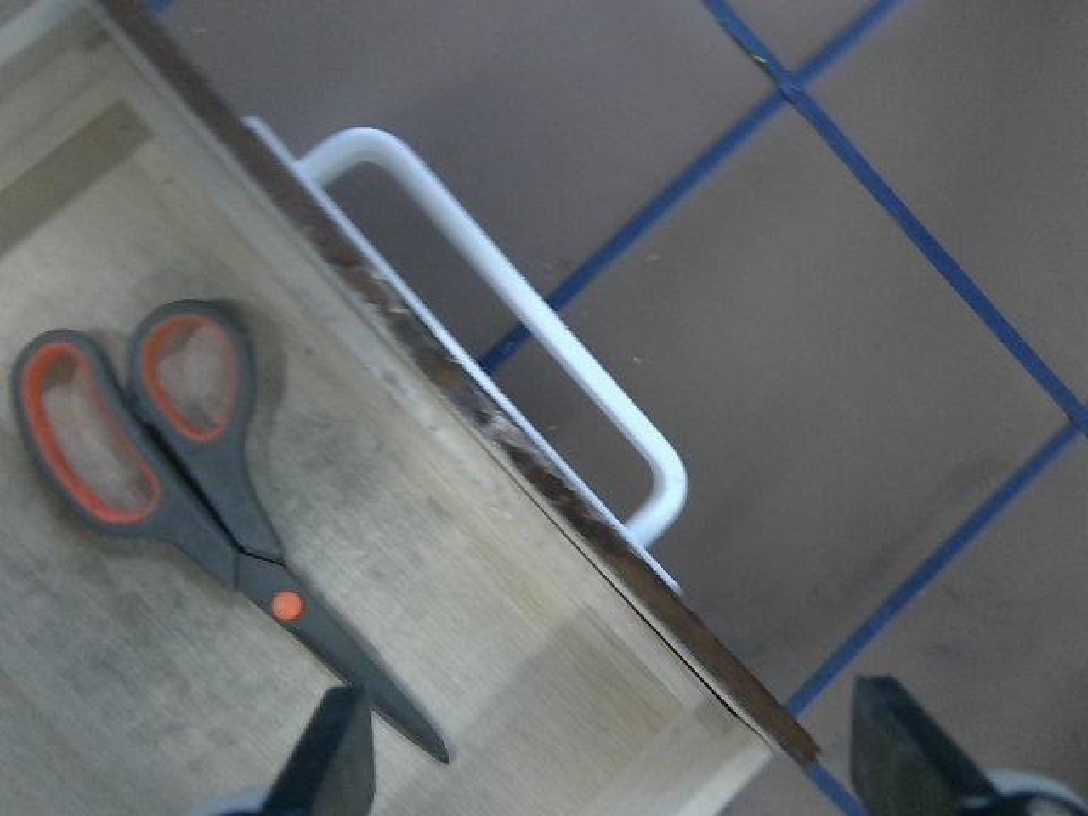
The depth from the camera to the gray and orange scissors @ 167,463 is 26.6 centimeters.
